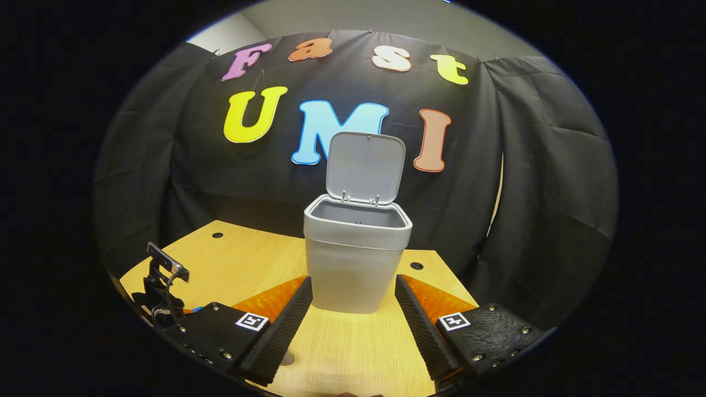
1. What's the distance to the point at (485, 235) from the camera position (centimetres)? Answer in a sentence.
The distance between the lens and the point at (485, 235) is 64.4 cm.
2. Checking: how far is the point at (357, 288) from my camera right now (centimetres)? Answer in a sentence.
In camera coordinates, the point at (357, 288) has a depth of 31.5 cm.
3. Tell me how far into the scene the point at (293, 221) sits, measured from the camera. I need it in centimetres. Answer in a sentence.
Seen from the camera, the point at (293, 221) lies at a depth of 68.1 cm.
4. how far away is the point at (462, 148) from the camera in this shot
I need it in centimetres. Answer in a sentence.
The point at (462, 148) lies at roughly 60.7 cm from the camera.
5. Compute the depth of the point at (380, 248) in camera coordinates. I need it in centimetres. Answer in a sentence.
The depth of the point at (380, 248) is 27.9 cm.
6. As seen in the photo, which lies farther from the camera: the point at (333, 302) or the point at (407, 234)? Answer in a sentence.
Of the point at (333, 302) and the point at (407, 234), the one farther from the camera is the point at (333, 302).
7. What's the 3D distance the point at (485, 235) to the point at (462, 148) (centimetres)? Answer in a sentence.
The distance separating the point at (485, 235) and the point at (462, 148) is roughly 46.5 cm.
